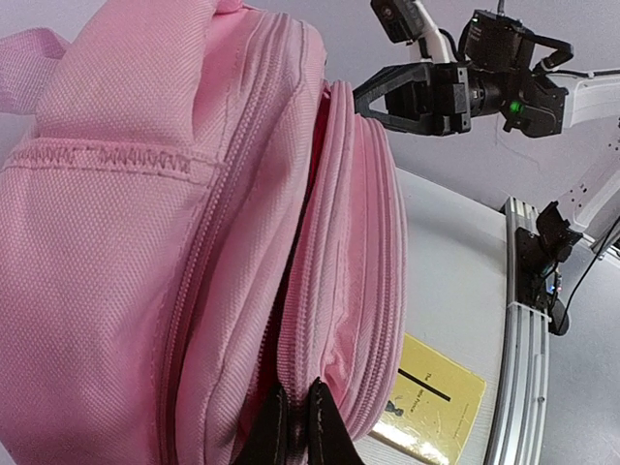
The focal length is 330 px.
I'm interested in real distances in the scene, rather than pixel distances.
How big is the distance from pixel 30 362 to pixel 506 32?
401 millimetres

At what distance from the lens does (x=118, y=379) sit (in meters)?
0.08

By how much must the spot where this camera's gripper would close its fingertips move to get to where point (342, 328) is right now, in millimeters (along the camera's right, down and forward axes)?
(13, -18, 11)

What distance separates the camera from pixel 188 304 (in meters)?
0.09

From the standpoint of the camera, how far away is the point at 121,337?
79 millimetres

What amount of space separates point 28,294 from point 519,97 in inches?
16.12

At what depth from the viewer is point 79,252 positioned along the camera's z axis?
0.07 metres

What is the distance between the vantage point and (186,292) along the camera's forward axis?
95mm

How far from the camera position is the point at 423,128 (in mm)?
275

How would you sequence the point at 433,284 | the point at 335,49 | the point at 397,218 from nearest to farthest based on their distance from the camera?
the point at 397,218 → the point at 433,284 → the point at 335,49

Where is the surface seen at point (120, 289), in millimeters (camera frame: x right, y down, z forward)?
(-48, 17, 78)

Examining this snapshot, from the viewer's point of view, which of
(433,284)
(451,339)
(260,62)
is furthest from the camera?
(433,284)

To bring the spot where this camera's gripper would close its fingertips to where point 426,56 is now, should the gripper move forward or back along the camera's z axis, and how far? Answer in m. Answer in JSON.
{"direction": "forward", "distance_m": 0.171}

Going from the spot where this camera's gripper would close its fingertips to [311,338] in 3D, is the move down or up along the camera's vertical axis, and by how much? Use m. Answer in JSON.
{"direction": "up", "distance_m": 0.022}

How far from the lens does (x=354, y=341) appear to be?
103mm

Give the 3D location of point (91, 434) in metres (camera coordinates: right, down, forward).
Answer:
(-0.064, 0.063, 0.072)

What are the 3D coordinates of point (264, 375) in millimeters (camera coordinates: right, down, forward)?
(-10, 42, 86)

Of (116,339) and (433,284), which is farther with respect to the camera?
(433,284)

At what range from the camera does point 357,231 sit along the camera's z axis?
12.2 centimetres

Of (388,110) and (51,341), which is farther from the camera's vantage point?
(388,110)

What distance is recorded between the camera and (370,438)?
36.1cm

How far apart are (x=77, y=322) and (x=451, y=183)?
0.78 meters

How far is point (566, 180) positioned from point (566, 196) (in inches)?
8.33

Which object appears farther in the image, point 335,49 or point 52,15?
point 335,49

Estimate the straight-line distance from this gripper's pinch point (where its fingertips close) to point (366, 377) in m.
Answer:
0.02

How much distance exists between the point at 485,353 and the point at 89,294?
0.55 metres

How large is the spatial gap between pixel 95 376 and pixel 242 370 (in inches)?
1.69
